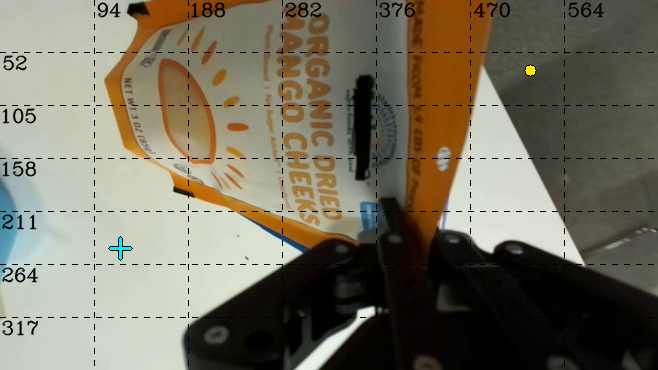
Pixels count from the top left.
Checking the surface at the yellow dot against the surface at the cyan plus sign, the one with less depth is the surface at the cyan plus sign.
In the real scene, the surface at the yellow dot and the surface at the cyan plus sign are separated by 118.9cm, point to point.
